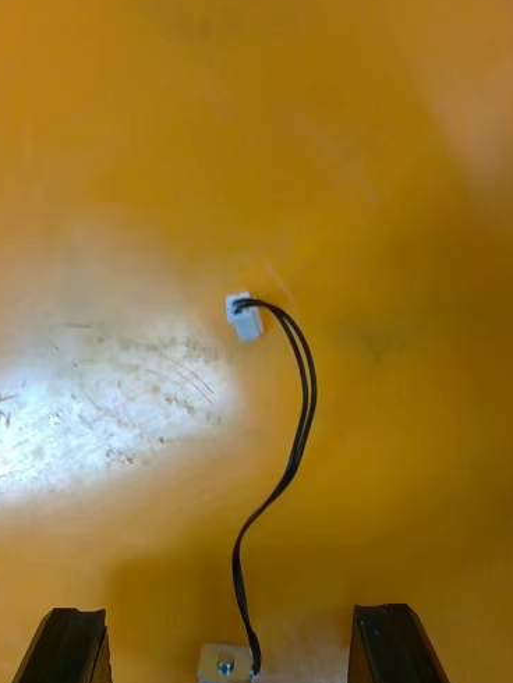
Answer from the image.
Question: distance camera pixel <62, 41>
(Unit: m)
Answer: 0.108

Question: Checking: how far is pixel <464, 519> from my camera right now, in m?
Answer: 0.108

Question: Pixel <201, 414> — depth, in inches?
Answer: 4.3

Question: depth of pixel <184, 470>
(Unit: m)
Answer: 0.109

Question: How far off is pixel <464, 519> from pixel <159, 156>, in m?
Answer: 0.093

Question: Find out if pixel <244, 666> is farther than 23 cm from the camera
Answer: no

